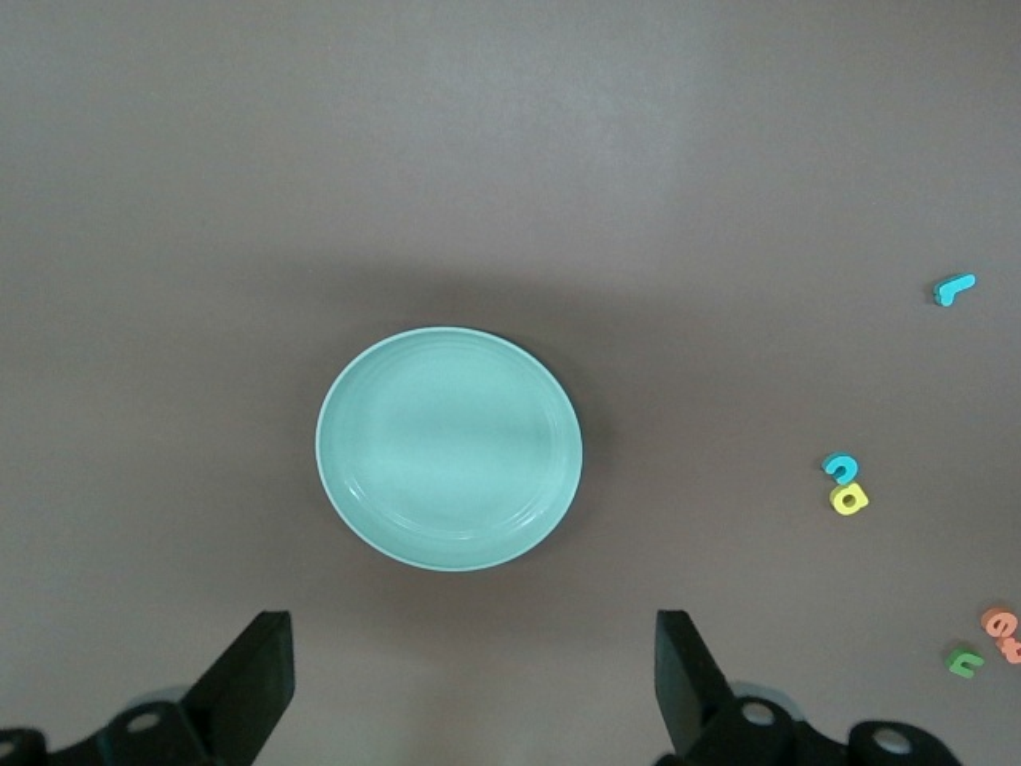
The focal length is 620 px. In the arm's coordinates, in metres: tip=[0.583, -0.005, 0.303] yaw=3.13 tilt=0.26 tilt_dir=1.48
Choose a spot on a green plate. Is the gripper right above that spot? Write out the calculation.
Green plate: at (449, 434)
Going straight down, the gripper lands at: (508, 342)
Offset right in the image ≈ -0.047 m
Offset up in the image ≈ -0.079 m
Image right, in the arm's axes = (cos(yaw), sin(yaw)) = (cos(3.13), sin(3.13)) = (-1.000, 0.012)
Image up, in the arm's axes = (-sin(yaw), cos(yaw)) = (-0.012, -1.000)
Move = offset right × image right + offset up × image up = -0.047 × (-1.000, 0.012) + (-0.079) × (-0.012, -1.000) = (0.048, 0.078) m
New position = tip + move = (0.583, -0.005) + (0.048, 0.078) = (0.631, 0.073) m
Distance to move = √(0.048² + 0.078²) = 0.092 m
Lined up (within 0.02 m)? 0.092 ≥ 0.02, so no
